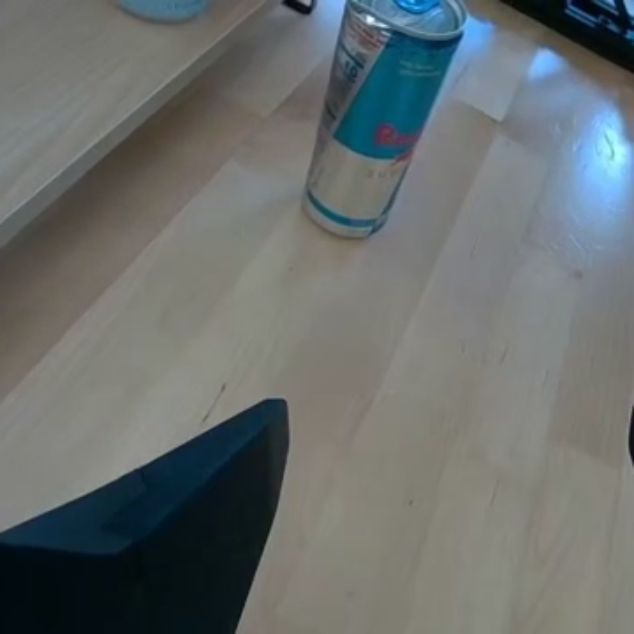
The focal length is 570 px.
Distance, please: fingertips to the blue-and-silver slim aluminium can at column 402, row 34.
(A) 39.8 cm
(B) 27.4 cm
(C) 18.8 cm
C
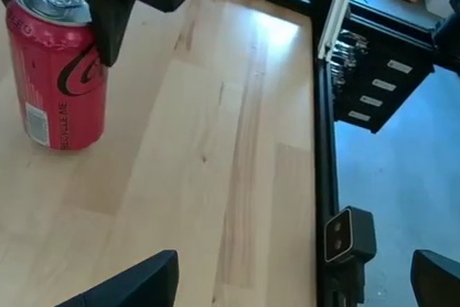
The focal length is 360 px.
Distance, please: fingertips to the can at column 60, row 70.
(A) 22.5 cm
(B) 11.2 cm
A
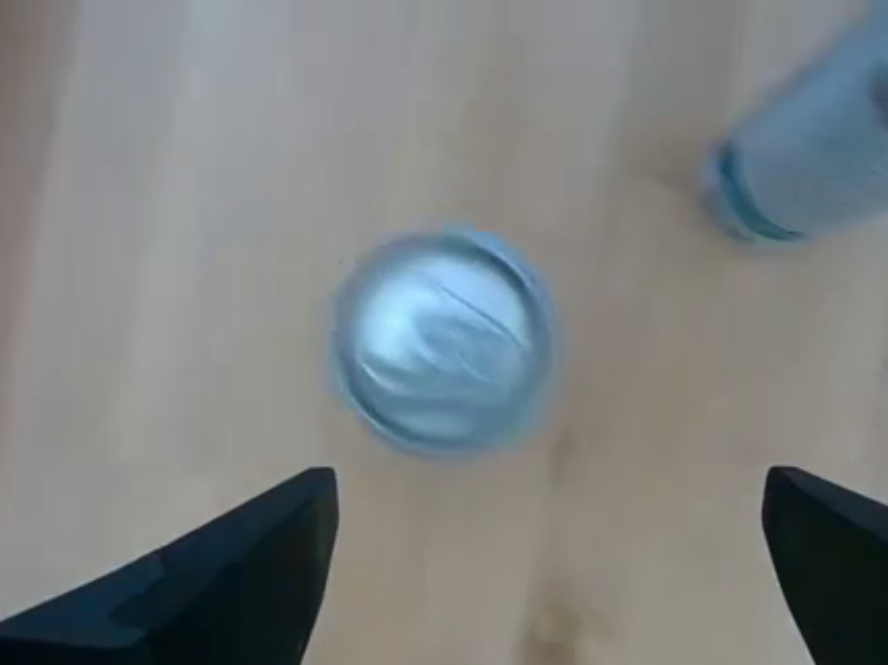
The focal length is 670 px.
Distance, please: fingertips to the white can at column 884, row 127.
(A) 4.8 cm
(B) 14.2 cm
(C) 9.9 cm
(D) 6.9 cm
B
